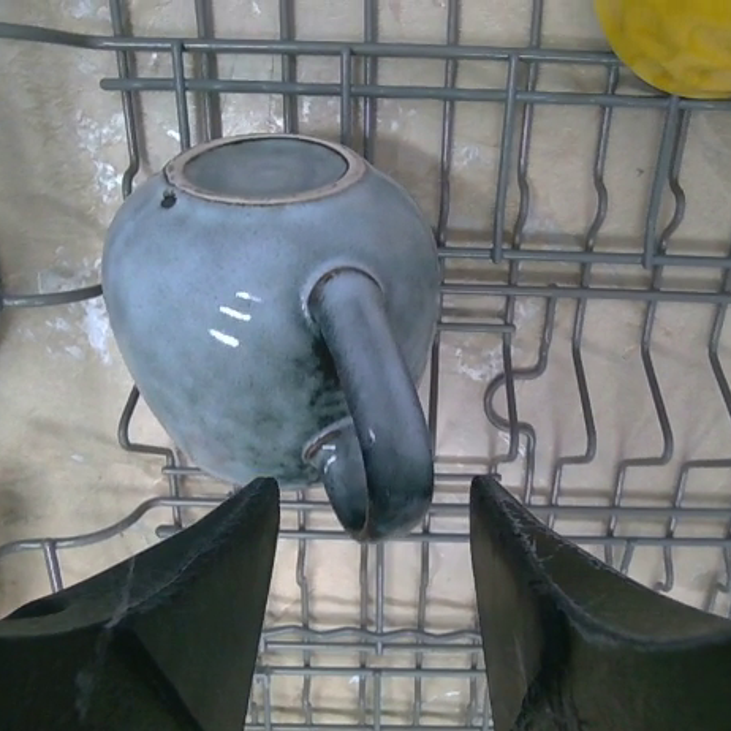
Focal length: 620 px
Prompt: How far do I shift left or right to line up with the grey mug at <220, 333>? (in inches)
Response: Left by 1.4 in

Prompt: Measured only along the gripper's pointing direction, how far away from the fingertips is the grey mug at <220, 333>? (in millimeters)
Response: 25 mm

